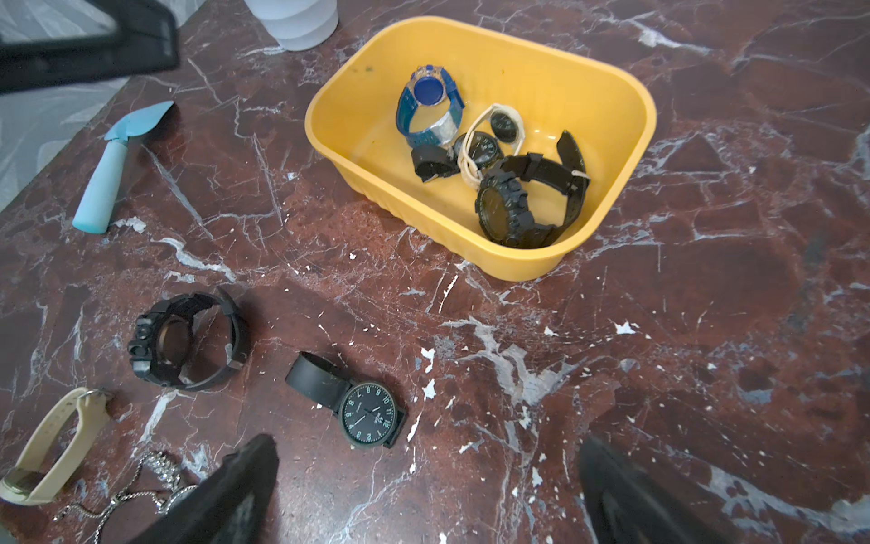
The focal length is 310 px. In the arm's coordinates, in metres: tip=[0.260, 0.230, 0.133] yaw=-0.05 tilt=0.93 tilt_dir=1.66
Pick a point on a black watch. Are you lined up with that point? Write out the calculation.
Black watch: pixel (367, 410)
Spot straight below the gripper: (460, 442)
Error right in the image: about -0.063 m
Error up in the image: about 0.017 m
Image right, in the arm's axes = (cos(yaw), sin(yaw)) = (cos(-0.05), sin(-0.05)) = (0.999, -0.050)
Image up, in the arm's axes = (-sin(yaw), cos(yaw)) = (0.050, 0.999)
Move = error right * image right + error up * image up = -0.063 * (0.999, -0.050) + 0.017 * (0.050, 0.999) = (-0.062, 0.020) m
Target = tip + move = (0.260, 0.230) + (-0.062, 0.020) = (0.198, 0.250) m
Length of the move = sqrt((-0.062)^2 + 0.020^2) = 0.065 m
Lined up (within 0.02 m)? 0.065 >= 0.02, so no
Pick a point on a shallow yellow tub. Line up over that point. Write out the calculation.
Shallow yellow tub: pixel (566, 91)
Spot straight below the gripper: (460, 442)
Error right in the image: about 0.100 m
Error up in the image: about 0.236 m
Image right, in the arm's axes = (cos(yaw), sin(yaw)) = (cos(-0.05), sin(-0.05)) = (0.999, -0.050)
Image up, in the arm's axes = (-sin(yaw), cos(yaw)) = (0.050, 0.999)
Move = error right * image right + error up * image up = 0.100 * (0.999, -0.050) + 0.236 * (0.050, 0.999) = (0.112, 0.231) m
Target = tip + move = (0.260, 0.230) + (0.112, 0.231) = (0.372, 0.461) m
Length of the move = sqrt(0.112^2 + 0.231^2) = 0.257 m
Lined up to begin with (within 0.02 m)? 0.257 >= 0.02, so no
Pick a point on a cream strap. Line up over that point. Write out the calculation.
Cream strap: pixel (83, 399)
Spot straight below the gripper: (460, 442)
Error right in the image: about -0.300 m
Error up in the image: about 0.024 m
Image right, in the arm's axes = (cos(yaw), sin(yaw)) = (cos(-0.05), sin(-0.05)) = (0.999, -0.050)
Image up, in the arm's axes = (-sin(yaw), cos(yaw)) = (0.050, 0.999)
Move = error right * image right + error up * image up = -0.300 * (0.999, -0.050) + 0.024 * (0.050, 0.999) = (-0.298, 0.039) m
Target = tip + move = (0.260, 0.230) + (-0.298, 0.039) = (-0.038, 0.269) m
Length of the move = sqrt((-0.298)^2 + 0.039^2) = 0.301 m
Lined up to begin with (within 0.02 m)? 0.301 >= 0.02, so no
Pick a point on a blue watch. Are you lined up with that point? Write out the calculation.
Blue watch: pixel (430, 85)
Spot straight below the gripper: (460, 442)
Error right in the image: about -0.014 m
Error up in the image: about 0.293 m
Image right, in the arm's axes = (cos(yaw), sin(yaw)) = (cos(-0.05), sin(-0.05)) = (0.999, -0.050)
Image up, in the arm's axes = (-sin(yaw), cos(yaw)) = (0.050, 0.999)
Move = error right * image right + error up * image up = -0.014 * (0.999, -0.050) + 0.293 * (0.050, 0.999) = (0.001, 0.293) m
Target = tip + move = (0.260, 0.230) + (0.001, 0.293) = (0.261, 0.523) m
Length of the move = sqrt(0.001^2 + 0.293^2) = 0.293 m
Lined up (within 0.02 m)? 0.293 >= 0.02, so no
